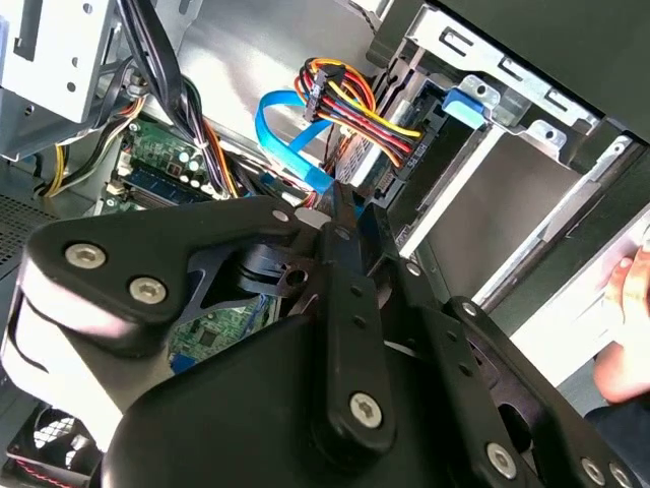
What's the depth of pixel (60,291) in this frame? Roughly 0.065 m
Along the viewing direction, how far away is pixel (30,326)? Roughly 0.072 m
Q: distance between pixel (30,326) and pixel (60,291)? Roughly 0.014 m
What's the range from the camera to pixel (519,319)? Roughly 0.192 m
